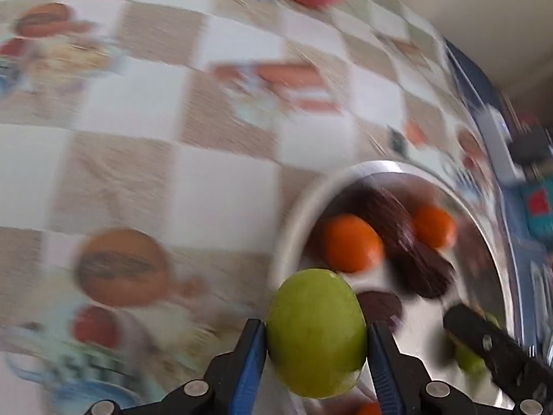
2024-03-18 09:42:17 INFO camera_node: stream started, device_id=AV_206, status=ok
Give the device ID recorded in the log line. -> AV_206
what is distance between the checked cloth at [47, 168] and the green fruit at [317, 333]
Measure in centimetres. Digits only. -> 16
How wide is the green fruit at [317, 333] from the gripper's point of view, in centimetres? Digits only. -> 4
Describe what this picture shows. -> A gripper holds a green fruit near a metal bowl containing orange and dark reddish-brown produce, on a table with a checked, food-patterned covering.
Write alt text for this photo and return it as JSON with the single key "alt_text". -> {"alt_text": "A gripper holding a green fruit beside a metal bowl of produce on a checked tablecloth"}
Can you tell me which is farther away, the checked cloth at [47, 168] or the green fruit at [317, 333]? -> checked cloth
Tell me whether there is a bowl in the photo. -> Yes, there is.
